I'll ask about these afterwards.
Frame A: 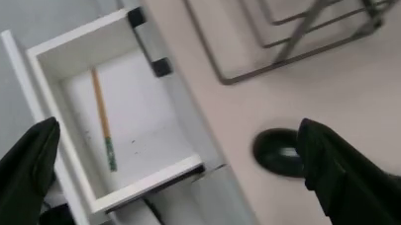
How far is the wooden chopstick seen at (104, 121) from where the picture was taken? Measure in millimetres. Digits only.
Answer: 682
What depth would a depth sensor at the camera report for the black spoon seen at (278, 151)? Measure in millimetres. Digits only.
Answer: 261
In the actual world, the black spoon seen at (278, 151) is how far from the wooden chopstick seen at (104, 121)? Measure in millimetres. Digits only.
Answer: 500
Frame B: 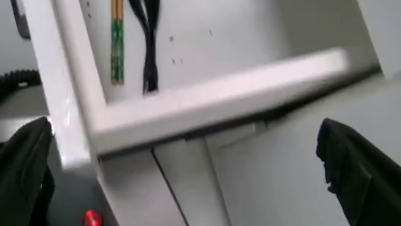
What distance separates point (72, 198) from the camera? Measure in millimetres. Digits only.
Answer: 470
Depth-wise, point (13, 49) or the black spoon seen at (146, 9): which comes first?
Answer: black spoon seen at (146, 9)
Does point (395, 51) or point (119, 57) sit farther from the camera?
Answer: point (119, 57)
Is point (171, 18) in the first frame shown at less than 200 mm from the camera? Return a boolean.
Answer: false
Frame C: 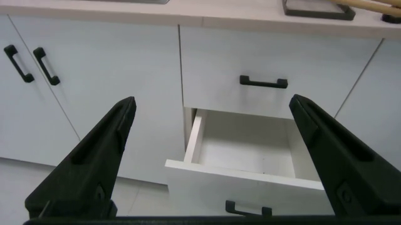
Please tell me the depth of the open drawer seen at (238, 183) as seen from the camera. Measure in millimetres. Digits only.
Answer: 404
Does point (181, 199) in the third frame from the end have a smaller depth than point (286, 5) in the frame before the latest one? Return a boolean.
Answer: false
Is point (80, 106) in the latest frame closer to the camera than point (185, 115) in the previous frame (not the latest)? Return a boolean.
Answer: false
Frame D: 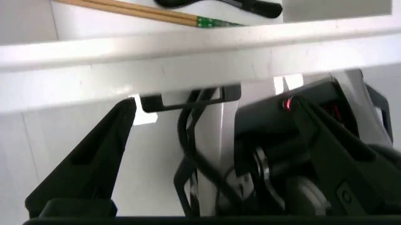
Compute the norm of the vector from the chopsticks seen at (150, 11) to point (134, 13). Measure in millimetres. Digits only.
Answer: 19
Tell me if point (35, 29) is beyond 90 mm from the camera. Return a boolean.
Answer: true
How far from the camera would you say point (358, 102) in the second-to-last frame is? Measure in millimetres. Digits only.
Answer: 457
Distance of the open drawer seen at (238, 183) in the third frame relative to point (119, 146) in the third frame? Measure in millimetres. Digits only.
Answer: 342
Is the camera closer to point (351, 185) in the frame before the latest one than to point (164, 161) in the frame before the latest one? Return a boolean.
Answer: true
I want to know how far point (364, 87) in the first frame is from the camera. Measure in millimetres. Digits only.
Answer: 304
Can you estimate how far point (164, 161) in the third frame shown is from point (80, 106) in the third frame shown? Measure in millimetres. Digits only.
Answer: 309
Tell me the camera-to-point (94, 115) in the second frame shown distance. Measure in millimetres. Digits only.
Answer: 233
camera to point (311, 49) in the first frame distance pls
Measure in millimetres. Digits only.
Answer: 308
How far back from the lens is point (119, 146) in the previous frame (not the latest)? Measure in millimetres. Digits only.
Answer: 105
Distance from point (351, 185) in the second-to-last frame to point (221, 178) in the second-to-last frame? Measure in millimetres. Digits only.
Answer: 338
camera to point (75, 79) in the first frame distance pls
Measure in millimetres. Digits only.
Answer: 697
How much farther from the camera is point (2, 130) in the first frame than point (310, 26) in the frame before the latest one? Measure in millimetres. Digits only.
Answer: 650
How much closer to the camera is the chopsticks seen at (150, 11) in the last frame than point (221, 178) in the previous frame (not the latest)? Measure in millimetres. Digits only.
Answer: 152
